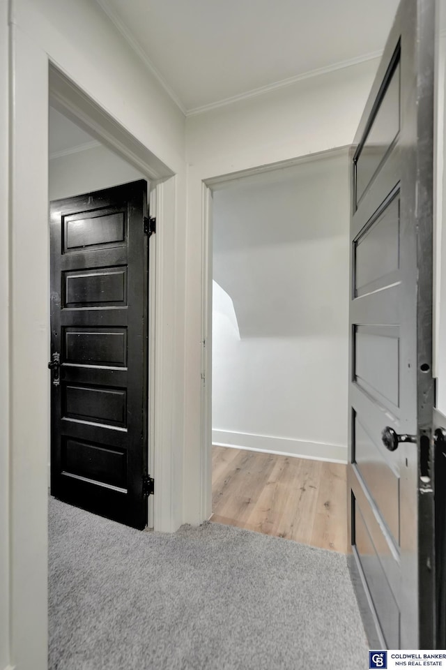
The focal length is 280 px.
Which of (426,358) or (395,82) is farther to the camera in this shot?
(395,82)

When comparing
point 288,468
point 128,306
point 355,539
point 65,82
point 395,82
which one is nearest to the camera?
point 395,82

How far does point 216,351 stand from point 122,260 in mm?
1678

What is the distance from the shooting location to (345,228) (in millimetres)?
2486

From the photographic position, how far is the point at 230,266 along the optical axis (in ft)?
9.35

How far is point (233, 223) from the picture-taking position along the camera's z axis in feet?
8.78

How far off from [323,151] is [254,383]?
7.01 ft

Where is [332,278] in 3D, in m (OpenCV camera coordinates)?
(1.02, -0.53, 2.61)

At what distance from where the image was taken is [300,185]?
2.39m

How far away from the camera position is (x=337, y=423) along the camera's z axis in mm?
2658

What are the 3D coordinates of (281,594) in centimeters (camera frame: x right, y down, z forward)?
(27, 119, 129)

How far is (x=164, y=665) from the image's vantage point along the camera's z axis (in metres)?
1.00

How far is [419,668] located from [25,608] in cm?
114

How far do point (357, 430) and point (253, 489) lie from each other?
125 centimetres

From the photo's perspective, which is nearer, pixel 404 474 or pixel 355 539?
pixel 404 474

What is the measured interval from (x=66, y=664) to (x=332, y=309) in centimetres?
269

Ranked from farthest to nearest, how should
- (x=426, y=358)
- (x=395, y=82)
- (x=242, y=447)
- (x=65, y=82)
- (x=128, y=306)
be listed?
(x=242, y=447) → (x=128, y=306) → (x=65, y=82) → (x=395, y=82) → (x=426, y=358)

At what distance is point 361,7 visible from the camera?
1.18 meters

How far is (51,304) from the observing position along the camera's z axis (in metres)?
2.02

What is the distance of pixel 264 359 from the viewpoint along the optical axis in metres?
2.97

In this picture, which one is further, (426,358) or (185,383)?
(185,383)

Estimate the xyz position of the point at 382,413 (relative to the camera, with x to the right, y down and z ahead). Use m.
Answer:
(0.52, 0.25, 0.92)

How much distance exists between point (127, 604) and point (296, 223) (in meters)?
2.79
